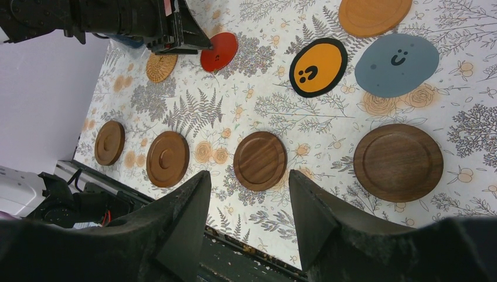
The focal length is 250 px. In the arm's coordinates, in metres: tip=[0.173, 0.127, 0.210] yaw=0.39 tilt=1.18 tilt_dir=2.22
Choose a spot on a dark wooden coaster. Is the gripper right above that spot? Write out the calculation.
Dark wooden coaster: at (397, 161)
Going straight down, the gripper lands at: (337, 189)
Gap right in the image ≈ 0.070 m
Gap up in the image ≈ 0.029 m
Image right, in the arm's axes = (cos(yaw), sin(yaw)) = (cos(0.39), sin(0.39)) = (0.925, 0.380)
Image up, in the arm's axes = (-sin(yaw), cos(yaw)) = (-0.380, 0.925)
Move = gap right · image right + gap up · image up = 0.070 · (0.925, 0.380) + 0.029 · (-0.380, 0.925) = (0.054, 0.053) m
Target = tip + move = (0.173, 0.127) + (0.054, 0.053) = (0.227, 0.180) m
Length of the move = √(0.054² + 0.053²) = 0.076 m
Lined up (within 0.02 m)? 0.076 ≥ 0.02, so no
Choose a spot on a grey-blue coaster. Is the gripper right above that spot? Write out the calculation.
Grey-blue coaster: at (397, 64)
Going straight down, the gripper lands at: (337, 189)
Gap right in the image ≈ 0.085 m
Gap up in the image ≈ 0.150 m
Image right, in the arm's axes = (cos(yaw), sin(yaw)) = (cos(0.39), sin(0.39)) = (0.925, 0.380)
Image up, in the arm's axes = (-sin(yaw), cos(yaw)) = (-0.380, 0.925)
Move = gap right · image right + gap up · image up = 0.085 · (0.925, 0.380) + 0.150 · (-0.380, 0.925) = (0.022, 0.171) m
Target = tip + move = (0.173, 0.127) + (0.022, 0.171) = (0.195, 0.298) m
Length of the move = √(0.022² + 0.171²) = 0.172 m
Lined up (within 0.02 m)? 0.172 ≥ 0.02, so no
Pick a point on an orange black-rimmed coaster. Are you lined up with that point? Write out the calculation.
Orange black-rimmed coaster: at (317, 66)
Going straight down, the gripper lands at: (337, 189)
Gap right in the image ≈ -0.013 m
Gap up in the image ≈ 0.175 m
Image right, in the arm's axes = (cos(yaw), sin(yaw)) = (cos(0.39), sin(0.39)) = (0.925, 0.380)
Image up, in the arm's axes = (-sin(yaw), cos(yaw)) = (-0.380, 0.925)
Move = gap right · image right + gap up · image up = -0.013 · (0.925, 0.380) + 0.175 · (-0.380, 0.925) = (-0.079, 0.157) m
Target = tip + move = (0.173, 0.127) + (-0.079, 0.157) = (0.094, 0.284) m
Length of the move = √((-0.079)² + 0.157²) = 0.176 m
Lined up (within 0.02 m)? 0.176 ≥ 0.02, so no
